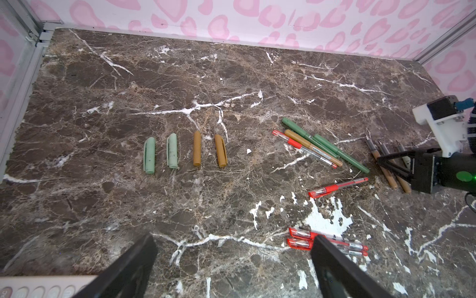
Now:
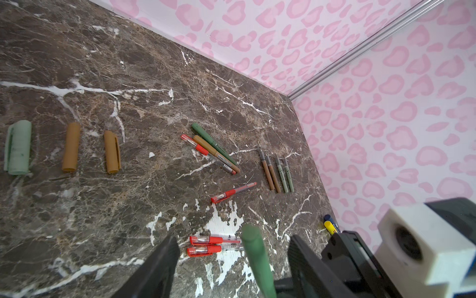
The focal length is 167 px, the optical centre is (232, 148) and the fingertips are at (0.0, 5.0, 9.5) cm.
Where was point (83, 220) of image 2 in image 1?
[207, 201]
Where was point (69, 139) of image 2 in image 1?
[195, 143]
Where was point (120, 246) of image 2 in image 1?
[232, 225]
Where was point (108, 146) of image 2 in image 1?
[218, 146]
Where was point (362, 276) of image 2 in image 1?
out of view
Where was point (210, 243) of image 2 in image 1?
[311, 239]
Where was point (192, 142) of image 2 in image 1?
[284, 137]
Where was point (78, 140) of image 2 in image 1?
[200, 143]
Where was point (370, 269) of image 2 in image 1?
out of view
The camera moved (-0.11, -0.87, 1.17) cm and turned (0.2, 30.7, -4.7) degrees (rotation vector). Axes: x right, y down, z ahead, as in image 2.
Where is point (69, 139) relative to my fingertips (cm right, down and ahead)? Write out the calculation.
Same point in image 1: (195, 143)
Lens distortion: small
Corrected for the turn = (195, 143) rotated by (-0.2, -30.7, 4.7) degrees = (76, 133)
Parallax in x = 76 - 69 = 7 px, too small to triangulate
Depth ≈ 20.8 cm
Right of the camera = (x - centre x) * depth / focal length = (69 - 232) * 20.8 / 167 = -20.3 cm
Down from the camera = (y - centre y) * depth / focal length = (139 - 148) * 20.8 / 167 = -1.1 cm
From the fingertips = (right, down, depth) - fingertips = (-20.3, -1.1, 20.8) - (0.0, 5.0, 9.5) = (-20.3, -6.1, 11.3) cm
Would closing now pinch that exact spot? no
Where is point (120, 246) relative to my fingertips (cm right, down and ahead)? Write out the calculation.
Same point in image 1: (232, 225)
Lens distortion: small
Corrected for the turn = (232, 225) rotated by (-0.2, -30.7, 4.7) degrees = (125, 235)
Parallax in y = 235 - 246 = -11 px
Pixels from centre = 235 - 148 = 87 px
Depth = (focal length * move down - pixels from centre * move ahead) / parallax = (167 * (-0.87) - 87 * 1.17) / (-11) = (-145.29 - 101.79) / (-11) = -247.08 / (-11) = 22.5 cm
Right of the camera ≈ -15.1 cm
Down from the camera ≈ 12.4 cm
From the fingertips = (right, down, depth) - fingertips = (-15.1, 12.4, 22.5) - (0.0, 5.0, 9.5) = (-15.1, 7.4, 13.0) cm
Would closing now pinch that exact spot? no
